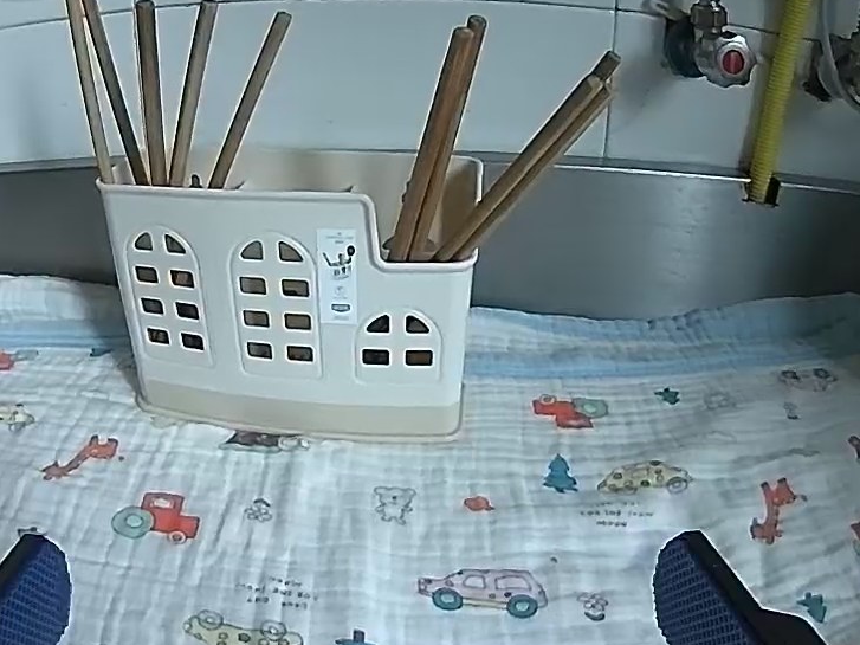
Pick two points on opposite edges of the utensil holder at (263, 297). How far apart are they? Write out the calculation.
Actual size ≈ 18.8 cm
Edges: (120, 287), (469, 298)
Size in pixels = √((469 - 120)² + (298 - 287)²) = 349 px
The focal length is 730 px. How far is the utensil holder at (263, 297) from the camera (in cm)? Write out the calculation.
Distance = focal length × actual size / size in pixels = 730 × 18.8 / 349 = 39.3 cm
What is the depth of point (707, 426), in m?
0.395
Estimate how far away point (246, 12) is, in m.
0.457
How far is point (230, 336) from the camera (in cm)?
38.4
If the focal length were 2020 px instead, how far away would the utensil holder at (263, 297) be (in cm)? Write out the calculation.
Distance = focal length × actual size / size in pixels = 2020 × 18.8 / 349 = 108.8 cm
